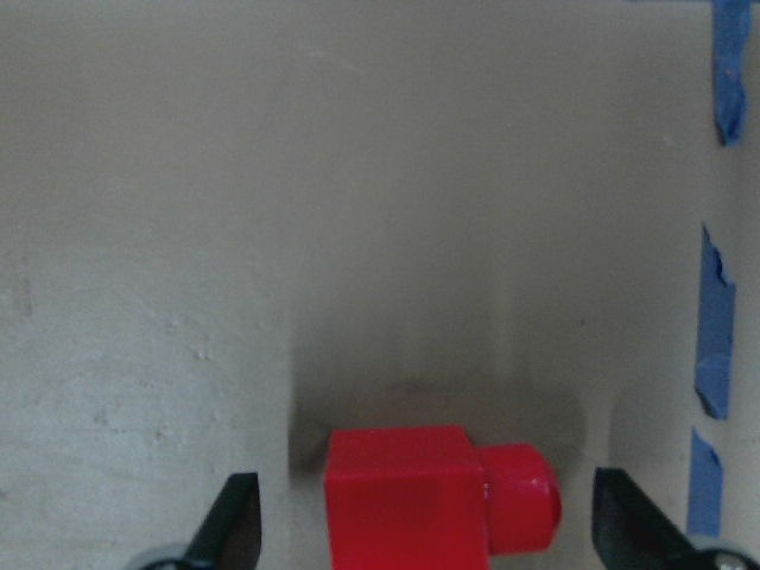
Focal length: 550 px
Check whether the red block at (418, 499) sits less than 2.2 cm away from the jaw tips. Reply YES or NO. NO.
